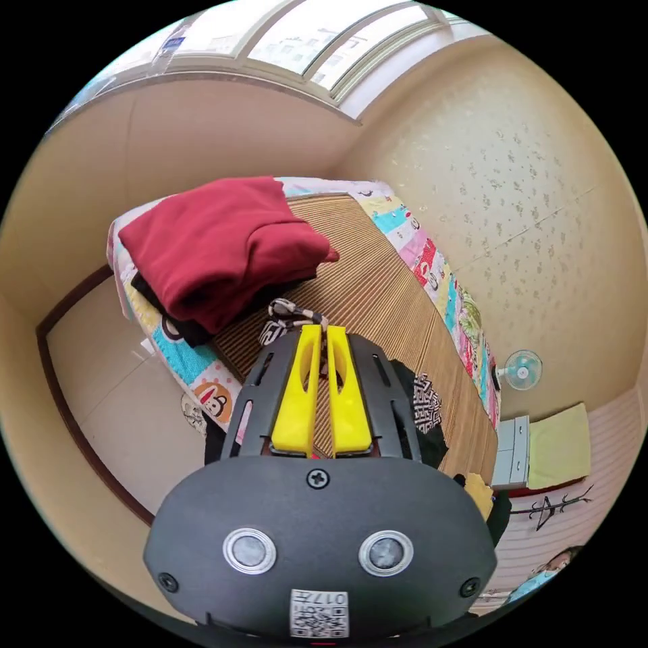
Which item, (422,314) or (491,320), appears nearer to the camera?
(422,314)

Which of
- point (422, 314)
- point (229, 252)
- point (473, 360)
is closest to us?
point (229, 252)

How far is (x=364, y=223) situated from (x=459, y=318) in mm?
1098

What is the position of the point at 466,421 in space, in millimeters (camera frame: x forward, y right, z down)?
(889, 838, 543)

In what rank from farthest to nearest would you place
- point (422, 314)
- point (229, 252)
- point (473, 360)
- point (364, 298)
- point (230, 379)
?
point (473, 360) > point (422, 314) > point (364, 298) > point (230, 379) > point (229, 252)

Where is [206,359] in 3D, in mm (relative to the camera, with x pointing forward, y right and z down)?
(334, -238, 57)

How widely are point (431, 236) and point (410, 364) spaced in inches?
56.55

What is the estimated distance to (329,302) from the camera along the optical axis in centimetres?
56.5

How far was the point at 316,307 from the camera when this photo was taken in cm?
53.0

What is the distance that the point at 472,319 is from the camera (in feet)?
4.506

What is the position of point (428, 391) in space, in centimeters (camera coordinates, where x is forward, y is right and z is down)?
(70.8, 42.4, 25.1)

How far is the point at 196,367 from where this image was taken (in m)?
0.320

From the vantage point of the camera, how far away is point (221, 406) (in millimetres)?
326

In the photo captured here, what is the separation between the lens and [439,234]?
1.447 m

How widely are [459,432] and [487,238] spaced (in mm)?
1562

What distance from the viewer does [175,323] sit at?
0.308m

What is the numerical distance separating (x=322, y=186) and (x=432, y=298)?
86.3cm

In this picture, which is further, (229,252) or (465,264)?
(465,264)

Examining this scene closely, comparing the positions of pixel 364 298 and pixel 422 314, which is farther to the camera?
pixel 422 314

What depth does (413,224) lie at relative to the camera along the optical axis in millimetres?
1389

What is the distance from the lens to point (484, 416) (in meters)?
1.094

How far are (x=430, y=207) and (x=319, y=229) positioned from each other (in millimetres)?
1379

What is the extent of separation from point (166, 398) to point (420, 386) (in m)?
1.220
